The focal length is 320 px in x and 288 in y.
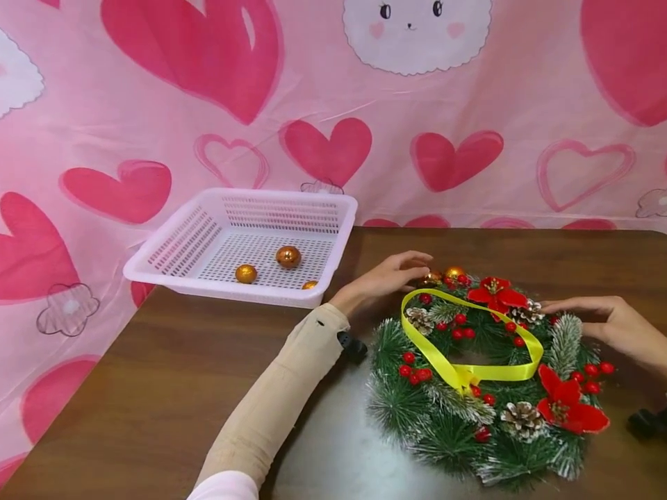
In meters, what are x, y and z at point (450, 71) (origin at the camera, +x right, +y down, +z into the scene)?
(0.156, -0.265, 0.414)

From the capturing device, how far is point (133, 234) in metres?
0.657

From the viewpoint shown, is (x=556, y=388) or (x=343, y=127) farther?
(x=343, y=127)

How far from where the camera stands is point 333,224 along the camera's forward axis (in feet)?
2.191

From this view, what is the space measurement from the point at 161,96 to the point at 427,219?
51.0cm

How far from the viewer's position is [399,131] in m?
0.500

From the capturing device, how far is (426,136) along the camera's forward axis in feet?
1.643

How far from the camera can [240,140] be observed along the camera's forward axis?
60.9 centimetres

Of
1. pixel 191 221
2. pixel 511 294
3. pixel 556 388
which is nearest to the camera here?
pixel 556 388

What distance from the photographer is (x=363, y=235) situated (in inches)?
27.29

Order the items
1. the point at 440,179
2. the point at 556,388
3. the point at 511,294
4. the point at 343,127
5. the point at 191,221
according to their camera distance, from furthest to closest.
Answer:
the point at 191,221 > the point at 440,179 > the point at 343,127 > the point at 511,294 > the point at 556,388

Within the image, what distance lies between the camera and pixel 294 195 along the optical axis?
0.654 meters

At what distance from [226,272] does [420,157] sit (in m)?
0.433

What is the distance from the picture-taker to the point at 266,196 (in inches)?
26.60

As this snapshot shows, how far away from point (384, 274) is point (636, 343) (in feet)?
1.056

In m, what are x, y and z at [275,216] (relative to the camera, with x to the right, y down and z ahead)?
(-0.121, -0.079, 0.702)

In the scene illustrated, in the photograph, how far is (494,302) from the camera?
447 mm

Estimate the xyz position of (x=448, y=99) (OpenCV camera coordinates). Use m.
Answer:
(0.166, -0.241, 0.446)

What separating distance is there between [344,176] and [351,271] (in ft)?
0.647

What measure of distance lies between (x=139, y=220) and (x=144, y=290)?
0.150 meters

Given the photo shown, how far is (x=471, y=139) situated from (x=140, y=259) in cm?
59.3

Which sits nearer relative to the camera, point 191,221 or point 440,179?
point 440,179
